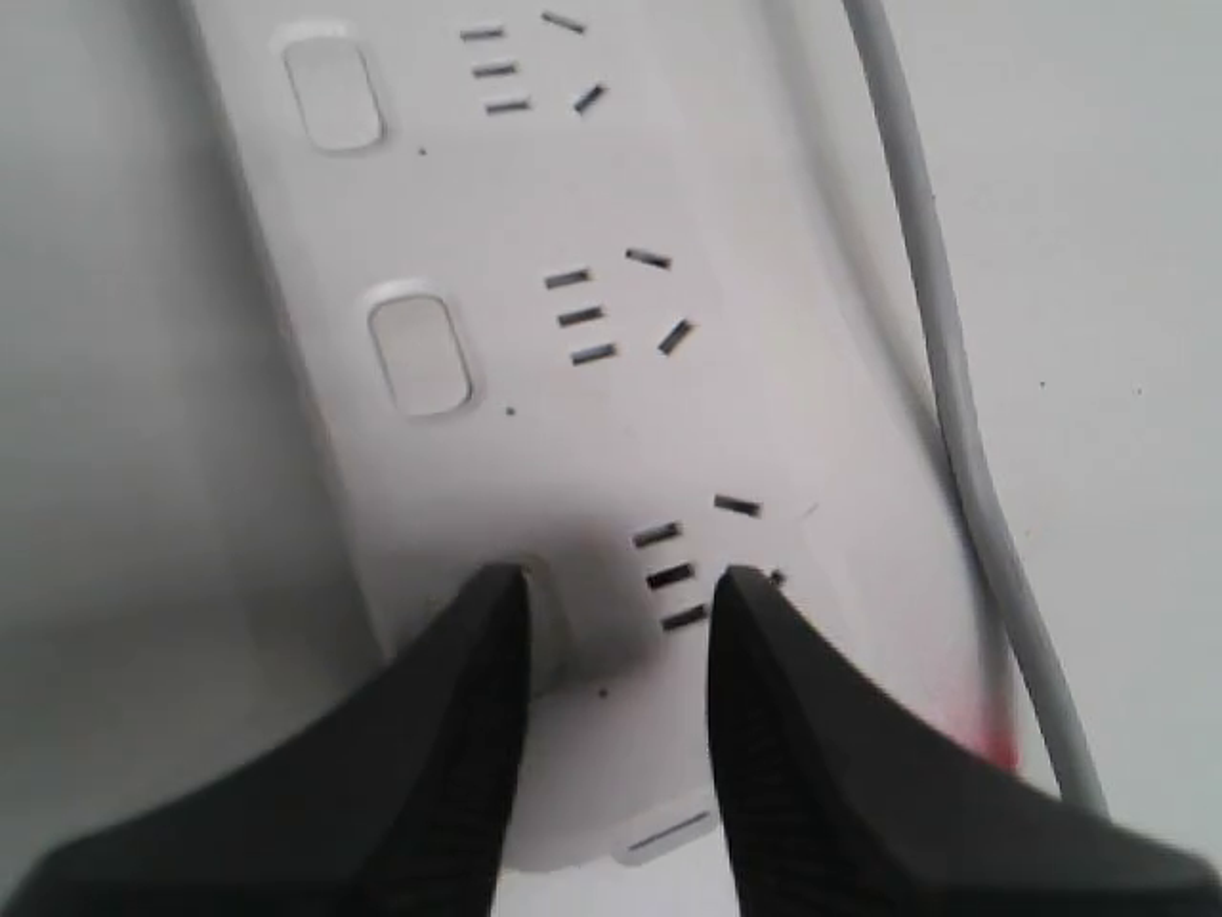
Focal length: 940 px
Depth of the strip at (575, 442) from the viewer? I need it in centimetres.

14.2 centimetres

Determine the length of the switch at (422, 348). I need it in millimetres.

19 millimetres

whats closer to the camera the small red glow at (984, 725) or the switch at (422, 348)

the switch

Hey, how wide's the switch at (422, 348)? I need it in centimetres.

1.2 centimetres

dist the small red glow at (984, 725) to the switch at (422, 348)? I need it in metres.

0.132 metres

